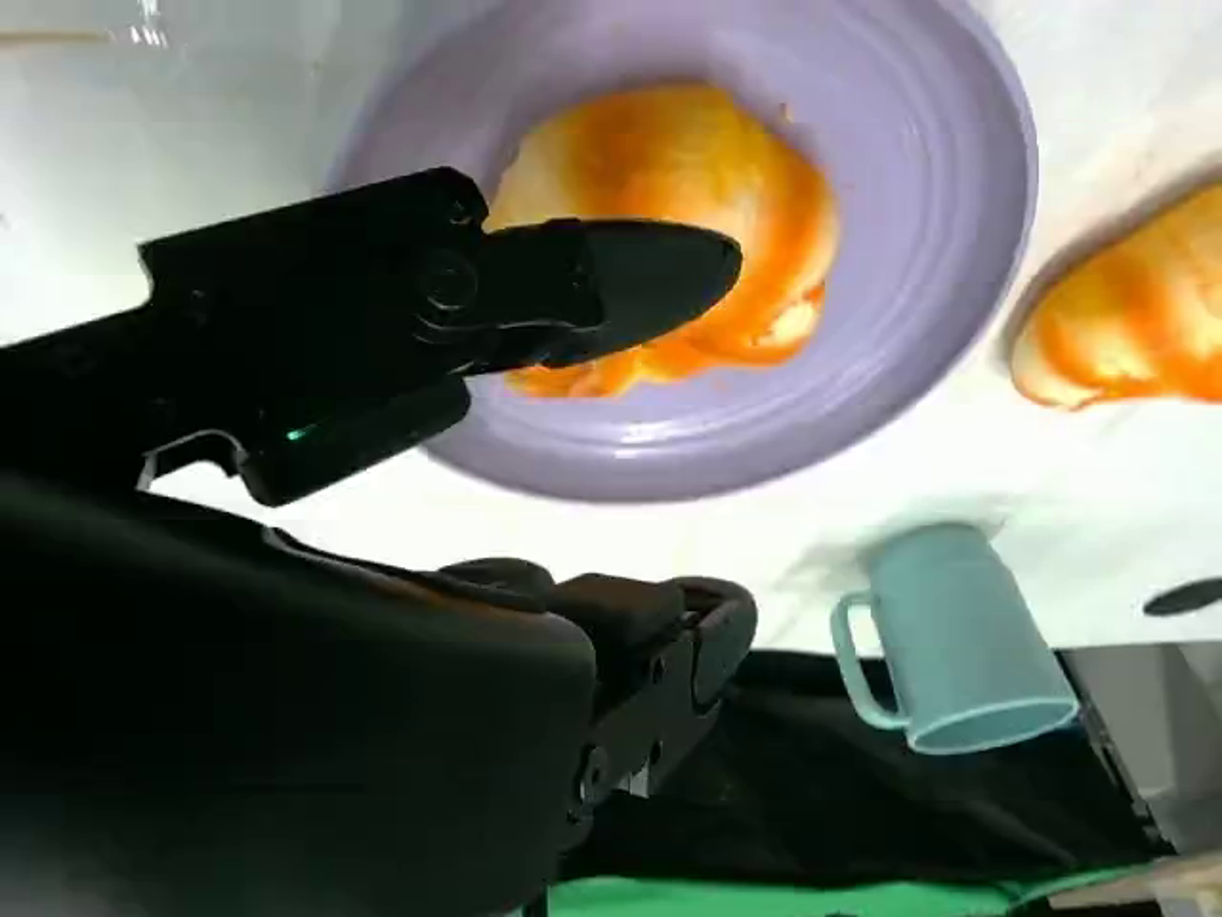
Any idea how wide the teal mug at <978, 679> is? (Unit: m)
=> Approx. 0.097 m.
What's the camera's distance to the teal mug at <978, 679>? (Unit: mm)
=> Approx. 340 mm.
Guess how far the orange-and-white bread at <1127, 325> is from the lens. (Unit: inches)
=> Approx. 9.0 in.
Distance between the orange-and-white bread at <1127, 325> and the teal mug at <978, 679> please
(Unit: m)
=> Approx. 0.180 m.
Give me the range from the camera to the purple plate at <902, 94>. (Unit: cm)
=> Approx. 18.5 cm.
